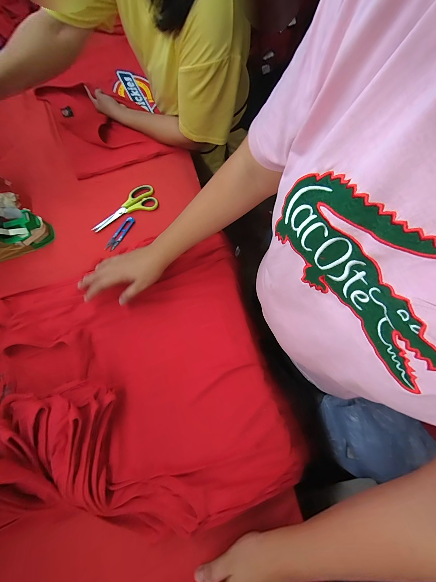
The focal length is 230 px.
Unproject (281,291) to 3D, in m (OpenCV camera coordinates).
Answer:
(0.086, 0.001, 0.309)

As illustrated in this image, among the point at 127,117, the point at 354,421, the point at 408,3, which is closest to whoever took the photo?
the point at 408,3

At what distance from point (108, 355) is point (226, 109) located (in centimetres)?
60.1

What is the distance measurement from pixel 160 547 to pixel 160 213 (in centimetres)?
69.8

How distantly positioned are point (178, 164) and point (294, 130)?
50.2cm

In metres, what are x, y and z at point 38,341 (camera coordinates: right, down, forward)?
(-0.349, 0.098, 0.444)

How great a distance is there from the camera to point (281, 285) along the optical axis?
0.988ft

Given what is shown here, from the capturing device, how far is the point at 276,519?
41.7cm

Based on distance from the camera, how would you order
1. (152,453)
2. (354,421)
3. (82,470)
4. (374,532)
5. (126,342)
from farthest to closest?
1. (354,421)
2. (126,342)
3. (152,453)
4. (82,470)
5. (374,532)

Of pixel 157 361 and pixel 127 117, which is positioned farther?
pixel 127 117

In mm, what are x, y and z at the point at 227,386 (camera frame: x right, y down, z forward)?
(20, 193, 463)

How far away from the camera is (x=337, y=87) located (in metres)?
0.175

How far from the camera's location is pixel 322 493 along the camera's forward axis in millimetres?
683

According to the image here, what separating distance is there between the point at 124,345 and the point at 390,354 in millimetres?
451

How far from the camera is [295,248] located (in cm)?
23.9

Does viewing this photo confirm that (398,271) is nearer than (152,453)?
Yes

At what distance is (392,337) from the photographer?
0.610 ft

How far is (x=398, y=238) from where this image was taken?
16.8cm

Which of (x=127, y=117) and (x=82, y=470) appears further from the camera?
(x=127, y=117)

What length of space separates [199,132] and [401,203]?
57.1 cm

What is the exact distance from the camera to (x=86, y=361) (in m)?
0.451

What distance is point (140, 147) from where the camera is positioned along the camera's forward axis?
65.9 cm

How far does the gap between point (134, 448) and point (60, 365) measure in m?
0.208
